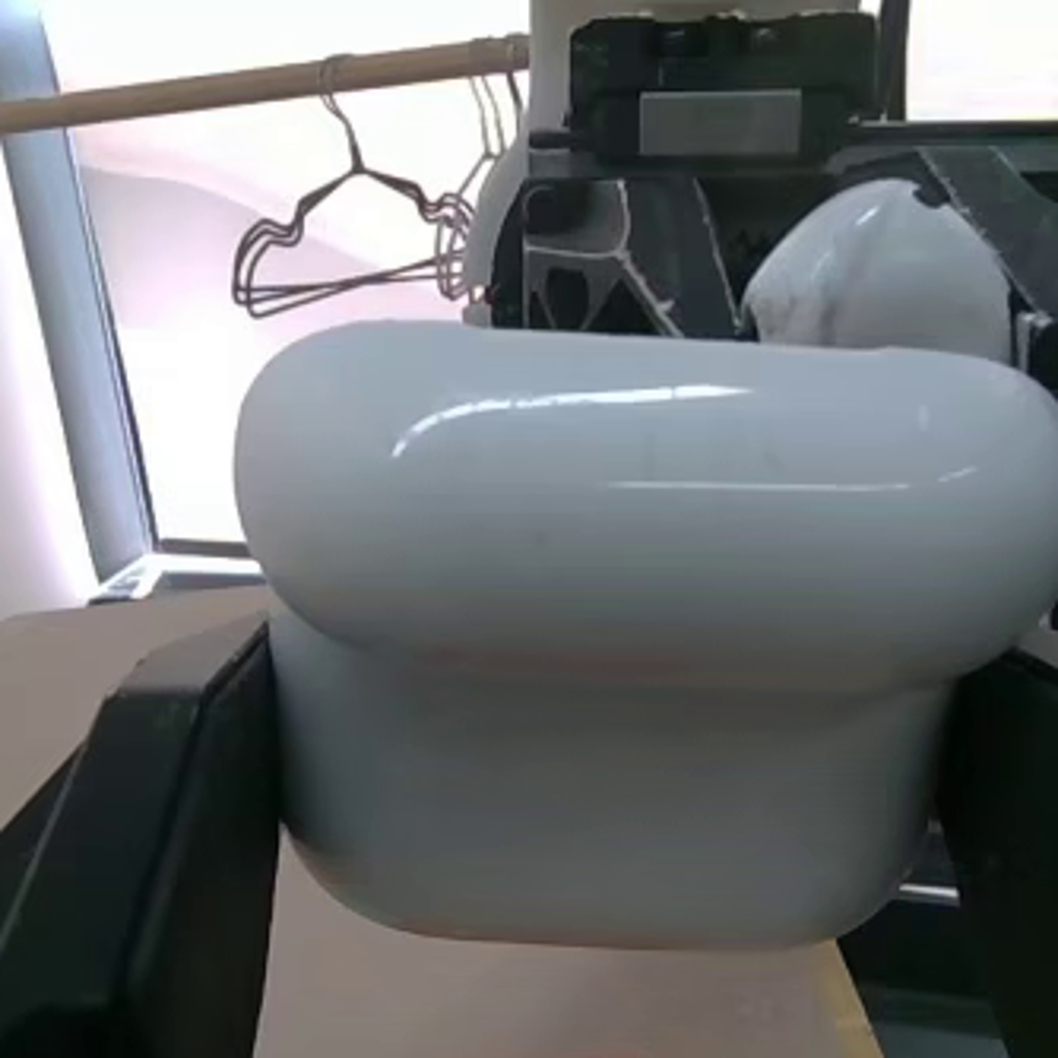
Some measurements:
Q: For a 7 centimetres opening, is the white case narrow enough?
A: yes
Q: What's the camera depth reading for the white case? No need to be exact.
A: 8 centimetres
